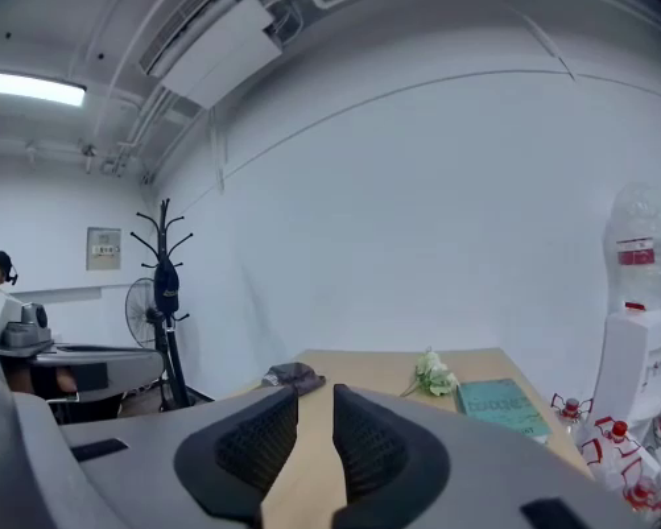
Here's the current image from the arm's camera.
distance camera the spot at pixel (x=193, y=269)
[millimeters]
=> 1854 mm
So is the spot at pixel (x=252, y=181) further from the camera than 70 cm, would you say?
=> yes
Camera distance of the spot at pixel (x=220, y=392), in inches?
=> 63.1 in
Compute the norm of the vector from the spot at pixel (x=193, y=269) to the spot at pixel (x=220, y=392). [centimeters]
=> 131.5 cm
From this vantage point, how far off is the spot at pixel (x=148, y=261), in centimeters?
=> 243.3 cm
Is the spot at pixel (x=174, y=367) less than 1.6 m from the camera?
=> yes
